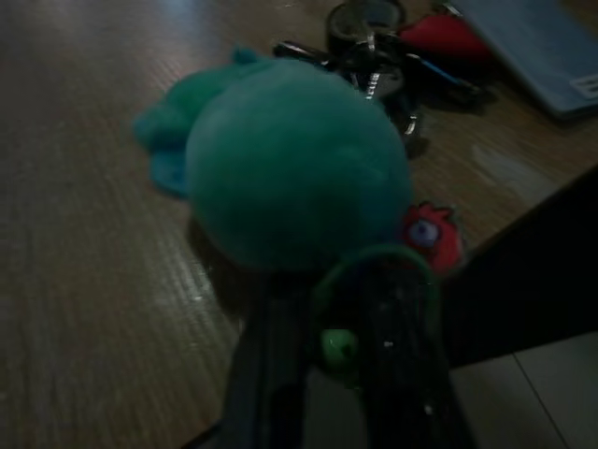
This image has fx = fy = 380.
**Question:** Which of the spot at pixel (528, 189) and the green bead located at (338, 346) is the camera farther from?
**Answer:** The spot at pixel (528, 189)

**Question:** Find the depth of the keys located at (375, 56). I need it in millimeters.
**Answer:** Around 163 mm

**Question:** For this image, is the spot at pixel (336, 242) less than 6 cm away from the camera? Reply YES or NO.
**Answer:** NO

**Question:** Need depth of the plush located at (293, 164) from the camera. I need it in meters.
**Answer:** Around 0.085 m

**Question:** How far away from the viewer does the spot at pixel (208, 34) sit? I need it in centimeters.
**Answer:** Around 23.0 cm

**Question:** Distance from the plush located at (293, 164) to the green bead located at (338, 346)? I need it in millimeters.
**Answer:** Around 42 mm

